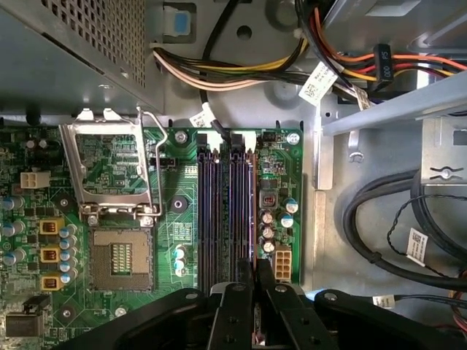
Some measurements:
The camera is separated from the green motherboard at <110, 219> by 18.7 cm.
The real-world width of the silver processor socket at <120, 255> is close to 4.0 cm.
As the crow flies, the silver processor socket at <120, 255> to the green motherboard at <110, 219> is 2.5 cm.
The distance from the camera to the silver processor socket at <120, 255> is 18.9 cm.
